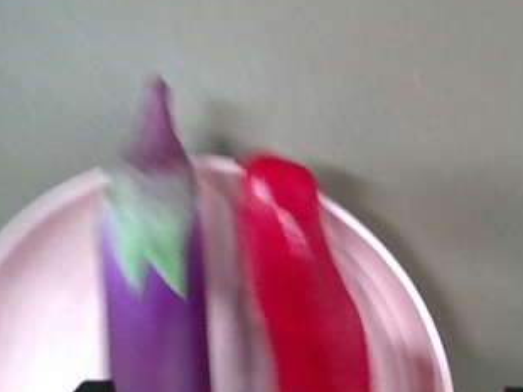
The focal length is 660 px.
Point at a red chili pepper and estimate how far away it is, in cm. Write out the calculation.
Location: (299, 294)
Endpoints: (269, 340), (362, 323)
Size in pixels = sqrt((362 - 269)^2 + (340 - 323)^2) = 95 px
Physical size: about 3.2 cm
Depth = focal length * physical size / size in pixels = 660 * 3.2 / 95 = 22.2 cm
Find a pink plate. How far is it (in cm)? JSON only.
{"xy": [21, 338], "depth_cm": 26.4}
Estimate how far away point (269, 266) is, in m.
0.213
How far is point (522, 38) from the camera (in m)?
0.258
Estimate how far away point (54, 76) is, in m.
0.270
